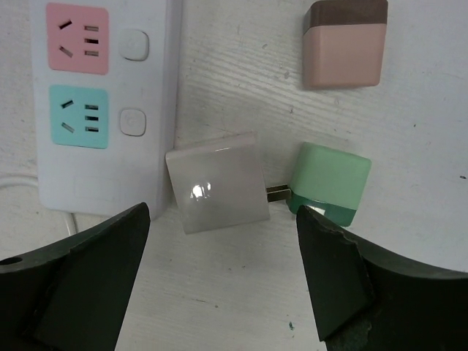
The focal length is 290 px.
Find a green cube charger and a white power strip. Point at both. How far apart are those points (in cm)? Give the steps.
Green cube charger: pixel (329, 183), depth ≈ 17.3 cm
White power strip: pixel (103, 96), depth ≈ 16.2 cm
Offset across the image ≈ 14.1 cm
Depth offset = 17.3 - 16.2 = 1.1 cm
Total distance = √(offset across the image² + depth offset²) = √(14.1² + 1.1²) = 14.1 cm
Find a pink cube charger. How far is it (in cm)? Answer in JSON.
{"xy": [345, 43], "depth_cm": 15.4}
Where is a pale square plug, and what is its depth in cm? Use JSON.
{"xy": [217, 191], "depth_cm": 17.5}
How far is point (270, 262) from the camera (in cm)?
21.6
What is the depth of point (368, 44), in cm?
15.3
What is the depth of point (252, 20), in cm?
17.7
